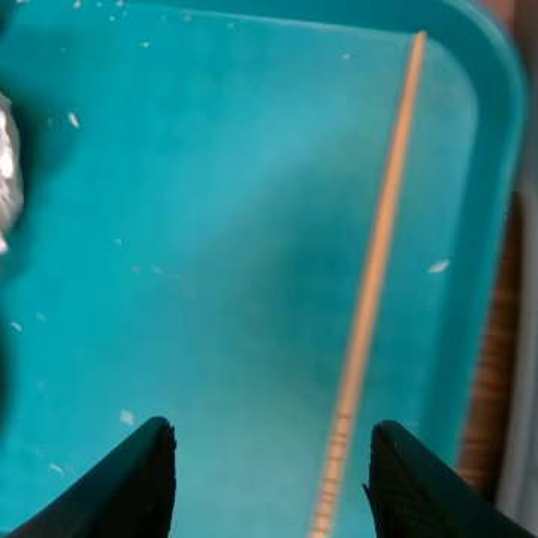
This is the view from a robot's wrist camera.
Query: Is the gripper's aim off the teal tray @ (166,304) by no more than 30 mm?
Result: No
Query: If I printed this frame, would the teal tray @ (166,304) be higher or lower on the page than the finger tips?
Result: Higher
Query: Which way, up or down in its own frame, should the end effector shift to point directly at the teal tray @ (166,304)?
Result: Down
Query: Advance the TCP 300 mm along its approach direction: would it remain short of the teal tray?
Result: No
